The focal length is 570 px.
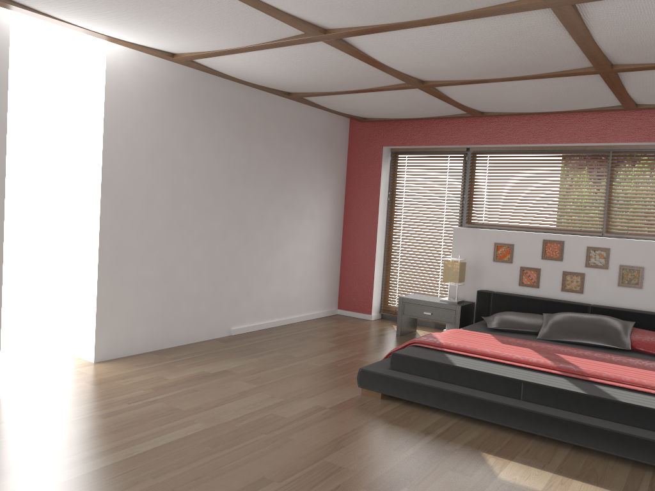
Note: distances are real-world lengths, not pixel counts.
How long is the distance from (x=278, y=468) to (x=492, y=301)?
11.7ft

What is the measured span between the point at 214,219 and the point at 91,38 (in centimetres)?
181

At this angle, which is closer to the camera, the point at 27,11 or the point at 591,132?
the point at 27,11

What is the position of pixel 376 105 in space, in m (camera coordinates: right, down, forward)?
(0.47, -1.34, 5.46)

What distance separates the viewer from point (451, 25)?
3180mm

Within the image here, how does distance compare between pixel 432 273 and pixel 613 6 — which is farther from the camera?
pixel 432 273

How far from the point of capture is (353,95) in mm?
5207

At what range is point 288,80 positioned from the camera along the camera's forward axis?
4605 millimetres

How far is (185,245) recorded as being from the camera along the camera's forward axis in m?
5.05

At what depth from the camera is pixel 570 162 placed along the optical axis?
18.9 feet

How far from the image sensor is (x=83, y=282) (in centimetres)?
446

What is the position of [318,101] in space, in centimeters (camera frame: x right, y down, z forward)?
(-9, -143, 564)

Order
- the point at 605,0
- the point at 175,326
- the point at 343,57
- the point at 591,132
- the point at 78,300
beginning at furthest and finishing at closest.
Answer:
the point at 591,132 → the point at 175,326 → the point at 78,300 → the point at 343,57 → the point at 605,0

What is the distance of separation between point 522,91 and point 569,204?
1.73 meters

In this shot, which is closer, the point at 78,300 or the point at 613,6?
the point at 613,6

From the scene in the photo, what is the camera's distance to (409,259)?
6798 mm

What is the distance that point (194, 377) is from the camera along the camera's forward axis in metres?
4.18

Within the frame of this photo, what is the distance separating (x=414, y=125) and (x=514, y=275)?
2063mm

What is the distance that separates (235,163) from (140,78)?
1.25m

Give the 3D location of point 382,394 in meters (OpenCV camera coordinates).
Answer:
(0.38, 1.04, 3.96)

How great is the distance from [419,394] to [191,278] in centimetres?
240

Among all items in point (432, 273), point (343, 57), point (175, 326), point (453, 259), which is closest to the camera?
point (343, 57)

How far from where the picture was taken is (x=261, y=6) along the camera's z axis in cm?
307
